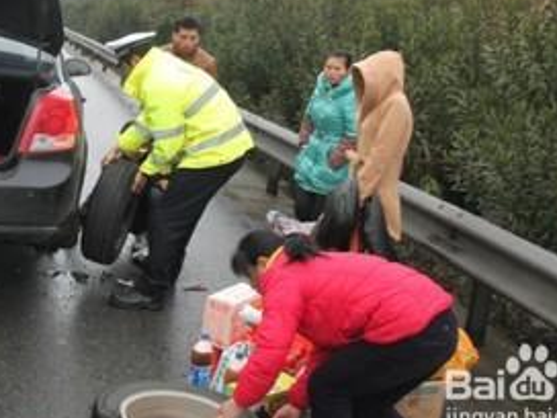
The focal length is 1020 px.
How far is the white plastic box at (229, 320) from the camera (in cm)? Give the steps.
Edges: (229, 285), (229, 344)
Real size ≈ 26.0 cm
Size in pixels = 344 − 285 = 59 px
Distance = focal length × real size ÷ size in pixels = 1020 × 26.0 ÷ 59 = 449.5 cm
